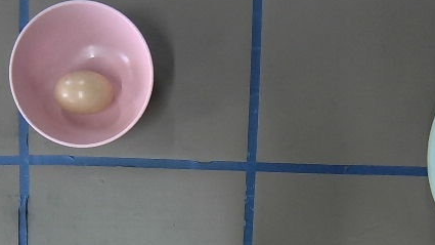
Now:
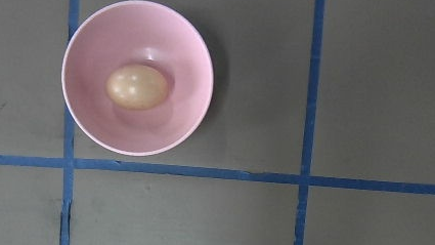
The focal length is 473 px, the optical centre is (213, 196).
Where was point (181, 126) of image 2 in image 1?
[127, 119]
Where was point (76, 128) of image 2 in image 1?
[28, 126]
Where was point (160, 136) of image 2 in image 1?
[108, 130]
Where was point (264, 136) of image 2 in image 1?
[210, 126]
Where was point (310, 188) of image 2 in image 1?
[257, 174]
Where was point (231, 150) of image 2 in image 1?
[180, 140]
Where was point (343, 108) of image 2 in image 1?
[284, 96]
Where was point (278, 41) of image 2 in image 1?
[219, 35]
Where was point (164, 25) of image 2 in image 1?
[105, 23]
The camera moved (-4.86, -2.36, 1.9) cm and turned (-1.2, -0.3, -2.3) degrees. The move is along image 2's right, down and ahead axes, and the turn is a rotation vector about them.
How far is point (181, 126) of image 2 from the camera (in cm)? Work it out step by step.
In image 1: (127, 119)
Lens distortion: small
Corrected for the turn = (127, 119) rotated by (1.2, 0.3, 2.3) degrees = (133, 106)
Parallax in x = 133 - 181 = -48 px
Pixels from centre = 133 - 213 = -80 px
Depth = (focal length × move right - pixels from centre × move ahead) / parallax = (473 × (-4.86) - (-80) × 1.9) / (-48) = (-2298.78 - (-152)) / (-48) = -2146.78 / (-48) = 44.7 cm
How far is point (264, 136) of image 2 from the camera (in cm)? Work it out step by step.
In image 1: (210, 126)
Lens distortion: small
Corrected for the turn = (210, 126) rotated by (1.2, 0.3, 2.3) degrees = (215, 116)
Parallax in x = 215 - 264 = -49 px
Pixels from centre = 215 - 213 = 2 px
Depth = (focal length × move right - pixels from centre × move ahead) / parallax = (473 × (-4.86) - 2 × 1.9) / (-49) = (-2298.78 - 3.8) / (-49) = -2302.58 / (-49) = 47.0 cm
